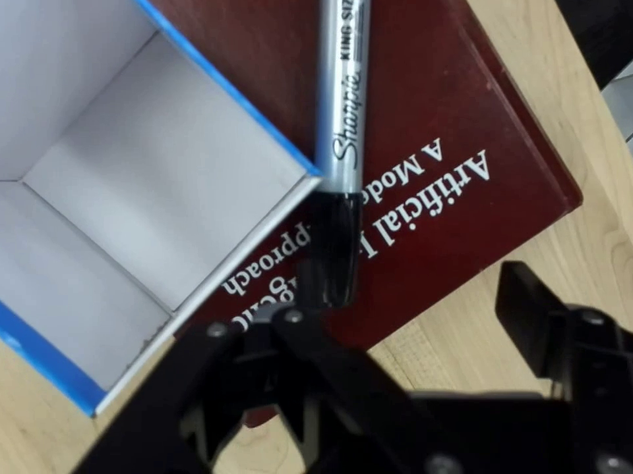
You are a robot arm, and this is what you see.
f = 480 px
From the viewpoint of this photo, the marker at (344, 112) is 20.0 cm away.
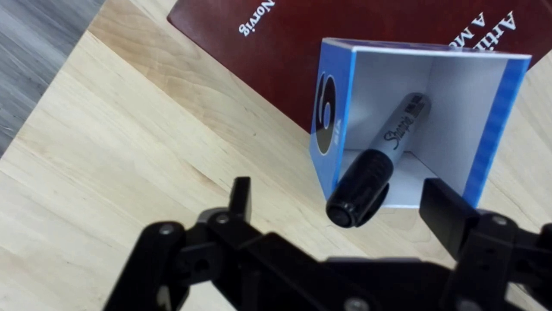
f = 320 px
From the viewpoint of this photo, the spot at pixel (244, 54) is 24.1 cm away.
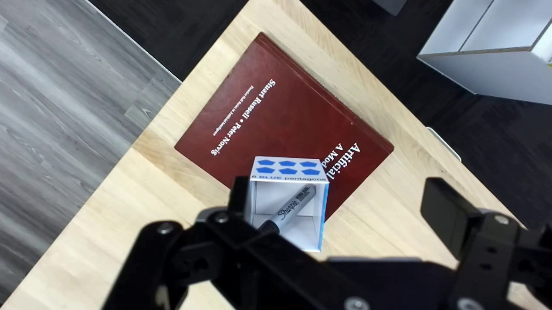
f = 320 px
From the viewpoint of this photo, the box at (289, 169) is 40.2 cm away.
